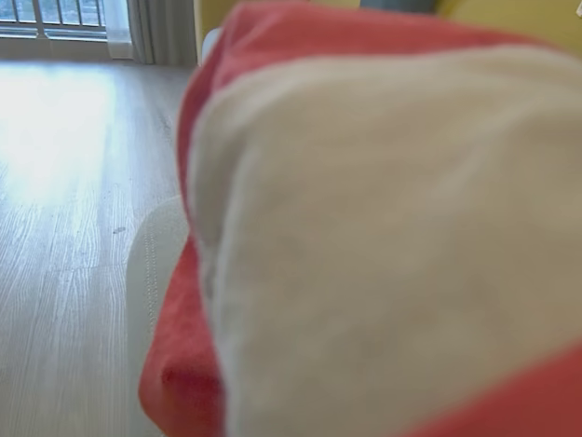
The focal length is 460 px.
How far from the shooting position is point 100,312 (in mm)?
954

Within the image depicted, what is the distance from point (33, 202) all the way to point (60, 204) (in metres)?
0.072

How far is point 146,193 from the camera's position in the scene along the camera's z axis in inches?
58.28

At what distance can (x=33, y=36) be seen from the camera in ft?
11.155

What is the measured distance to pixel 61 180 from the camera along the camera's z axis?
1.547 meters

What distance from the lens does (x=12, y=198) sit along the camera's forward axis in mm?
1416

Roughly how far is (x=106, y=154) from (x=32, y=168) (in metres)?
0.239

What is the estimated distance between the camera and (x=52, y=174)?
1.585 meters

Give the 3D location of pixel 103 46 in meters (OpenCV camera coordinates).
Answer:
(-1.285, -1.196, 3.521)

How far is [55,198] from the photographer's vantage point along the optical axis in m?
1.428

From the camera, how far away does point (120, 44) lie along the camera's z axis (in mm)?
3531

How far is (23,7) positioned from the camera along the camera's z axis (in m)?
3.375

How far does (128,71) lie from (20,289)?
242.9 cm

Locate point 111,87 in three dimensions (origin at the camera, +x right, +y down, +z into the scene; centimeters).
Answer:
(-95.8, -70.6, 272.6)

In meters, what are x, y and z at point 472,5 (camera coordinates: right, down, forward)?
(0.579, -0.683, 1.439)
